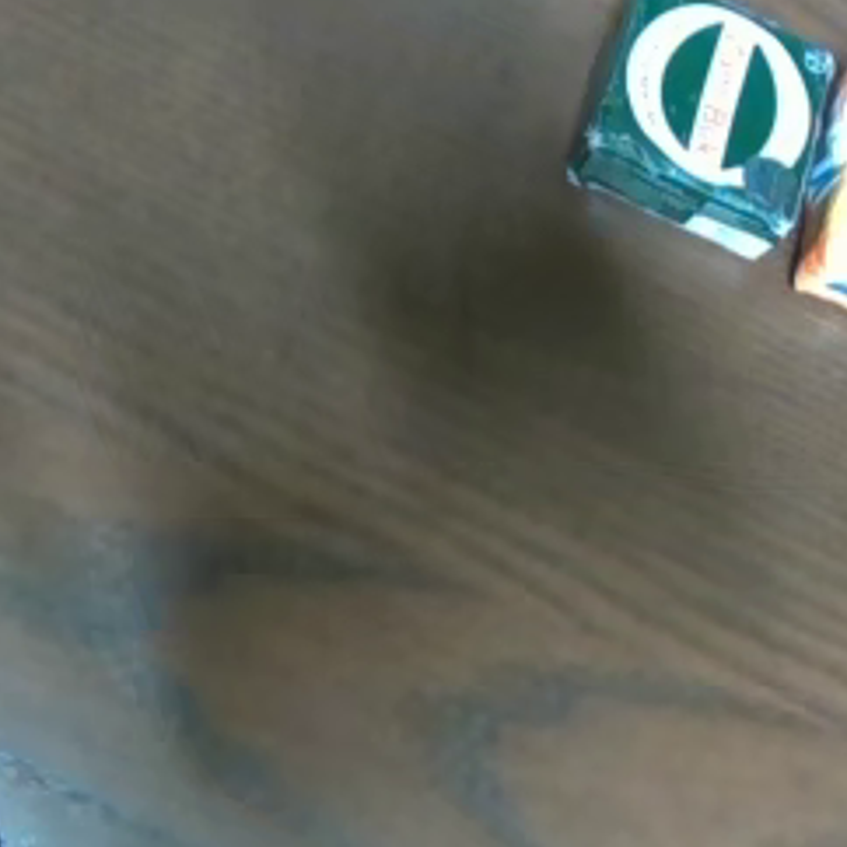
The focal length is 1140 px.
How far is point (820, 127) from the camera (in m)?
0.321
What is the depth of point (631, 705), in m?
0.290
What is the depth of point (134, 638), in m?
0.261
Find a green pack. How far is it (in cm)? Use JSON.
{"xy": [701, 134], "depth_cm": 30.8}
